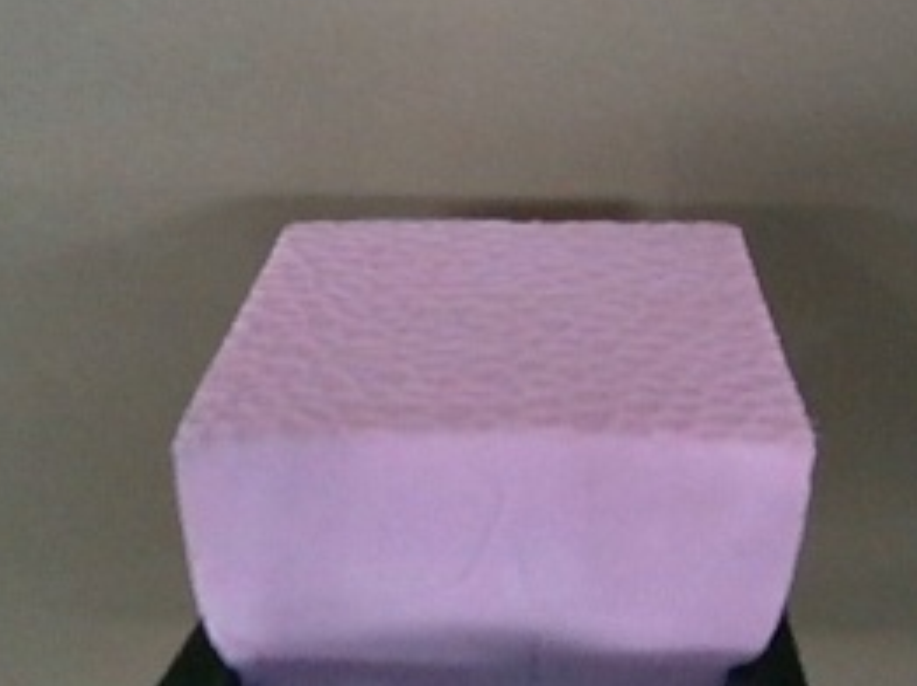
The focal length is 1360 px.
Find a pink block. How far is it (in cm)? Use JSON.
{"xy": [498, 456], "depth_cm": 12.1}
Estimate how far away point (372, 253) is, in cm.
16.3
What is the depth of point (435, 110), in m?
0.20
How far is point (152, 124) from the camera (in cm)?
20.3
